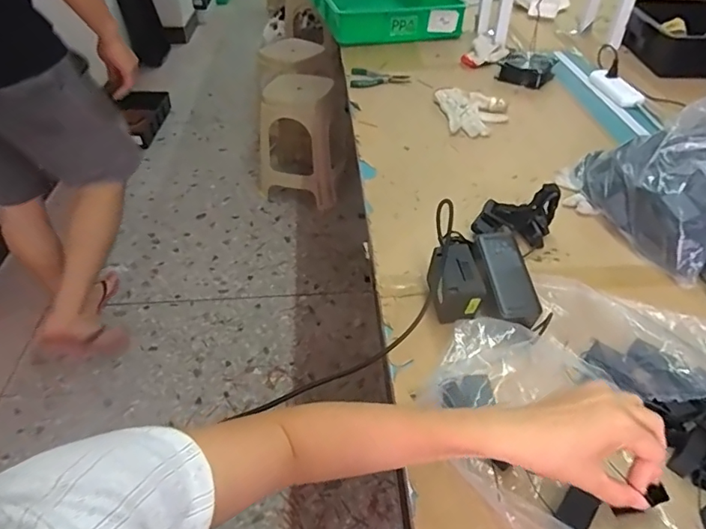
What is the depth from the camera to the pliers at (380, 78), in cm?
121.3
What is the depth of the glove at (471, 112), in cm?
106.3
